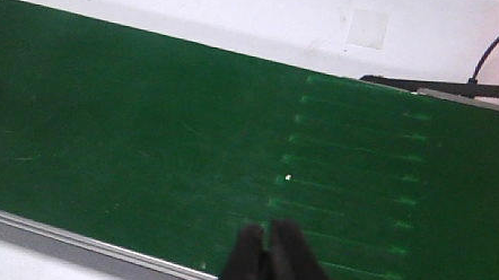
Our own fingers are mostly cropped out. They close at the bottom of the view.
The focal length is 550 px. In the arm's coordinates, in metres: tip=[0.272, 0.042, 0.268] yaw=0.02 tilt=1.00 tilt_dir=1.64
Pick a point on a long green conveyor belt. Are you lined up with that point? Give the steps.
Long green conveyor belt: pixel (146, 142)
Going straight down, the gripper lands: below the image
Error right in the image ≈ -0.089 m
Error up in the image ≈ 0.148 m
Image right, in the arm's axes = (cos(yaw), sin(yaw)) = (cos(0.02), sin(0.02)) = (1.000, 0.020)
Image up, in the arm's axes = (-sin(yaw), cos(yaw)) = (-0.020, 1.000)
Move = error right * image right + error up * image up = -0.089 * (1.000, 0.020) + 0.148 * (-0.020, 1.000) = (-0.092, 0.146) m
Goal = tip + move = (0.272, 0.042) + (-0.092, 0.146) = (0.180, 0.188) m
Length of the move = sqrt((-0.092)^2 + 0.146^2) = 0.173 m
Lined up (within 0.02 m)? 0.173 >= 0.02, so no
